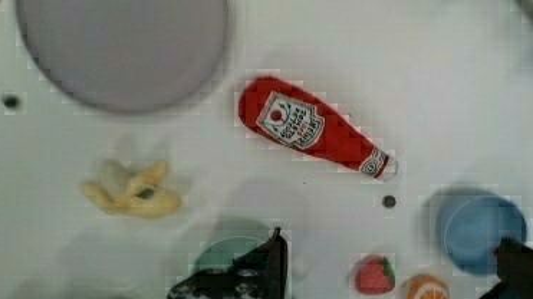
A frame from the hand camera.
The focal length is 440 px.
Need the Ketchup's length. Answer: ~215 millimetres
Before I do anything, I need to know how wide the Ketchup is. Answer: ~62 millimetres
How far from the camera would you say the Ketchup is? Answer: ~537 millimetres
